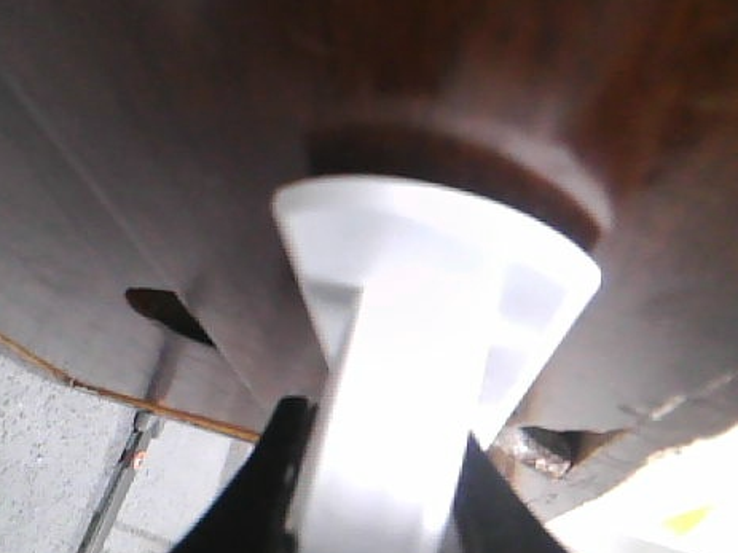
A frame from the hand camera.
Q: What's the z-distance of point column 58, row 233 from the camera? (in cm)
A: 12.8 centimetres
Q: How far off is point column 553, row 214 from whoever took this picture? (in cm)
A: 7.8 centimetres
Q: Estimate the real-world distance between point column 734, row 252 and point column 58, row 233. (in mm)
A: 100 millimetres
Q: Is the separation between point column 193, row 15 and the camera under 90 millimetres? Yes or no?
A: Yes
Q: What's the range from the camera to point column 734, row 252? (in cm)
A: 7.7 centimetres
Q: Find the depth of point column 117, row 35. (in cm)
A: 7.0 centimetres
